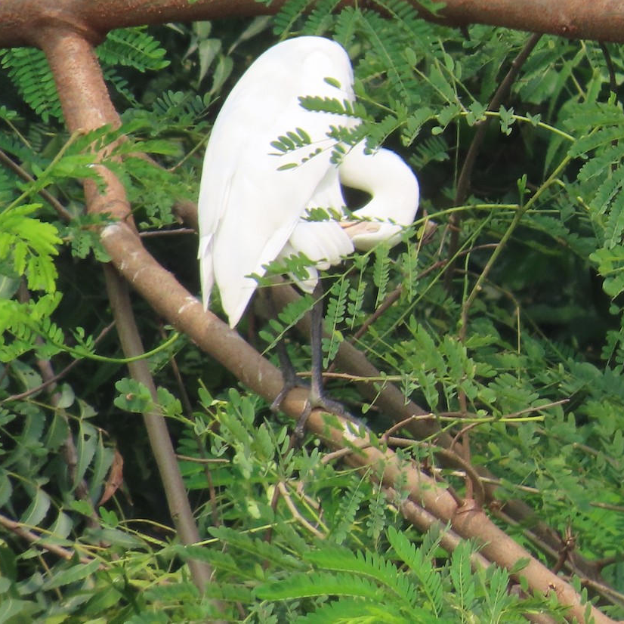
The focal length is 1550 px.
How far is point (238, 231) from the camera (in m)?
1.781
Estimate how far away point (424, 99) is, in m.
1.760
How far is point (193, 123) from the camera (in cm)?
214.2
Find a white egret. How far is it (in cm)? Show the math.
Pixel: (292, 180)
Edges: (276, 403), (314, 36)
Apparent size = √((314 - 276)² + (403 - 36)²) = 369 px
Actual size ≈ 43.4 cm
Distance = focal length × actual size / apparent size = 1550 × 43.4 / 369 = 182.3 cm
